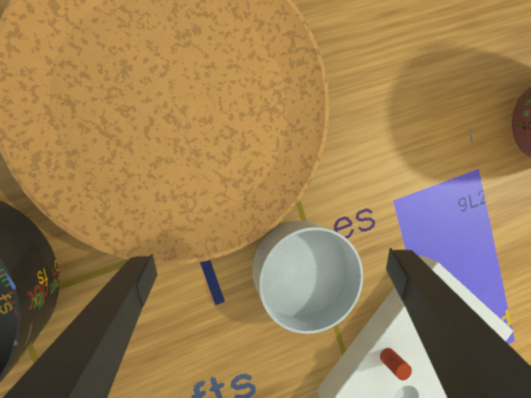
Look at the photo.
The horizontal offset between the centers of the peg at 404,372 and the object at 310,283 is 7 cm.
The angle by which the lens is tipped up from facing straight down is 13 degrees.
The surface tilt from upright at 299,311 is 90 degrees.
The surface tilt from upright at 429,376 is 90 degrees.
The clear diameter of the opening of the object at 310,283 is 5 cm.
